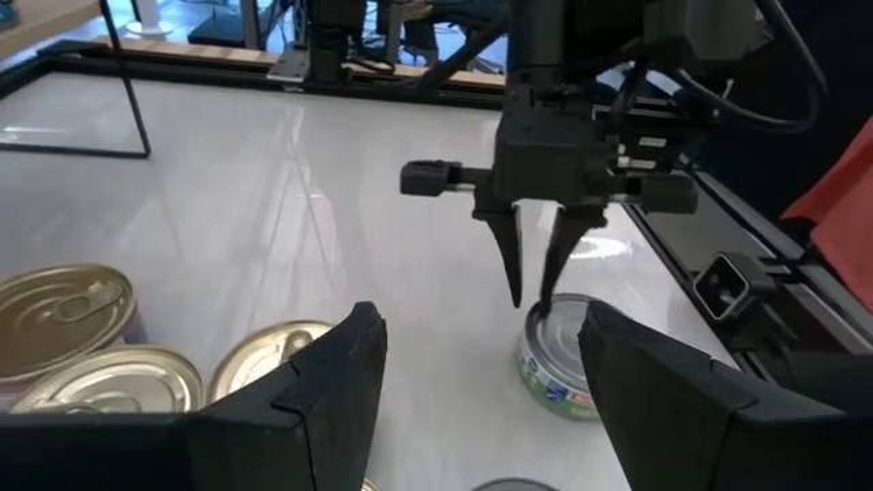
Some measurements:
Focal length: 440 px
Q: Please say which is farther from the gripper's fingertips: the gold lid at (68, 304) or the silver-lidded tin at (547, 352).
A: gold lid
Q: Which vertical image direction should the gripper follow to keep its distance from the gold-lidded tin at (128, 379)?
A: up
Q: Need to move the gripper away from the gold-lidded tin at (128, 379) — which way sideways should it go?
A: right
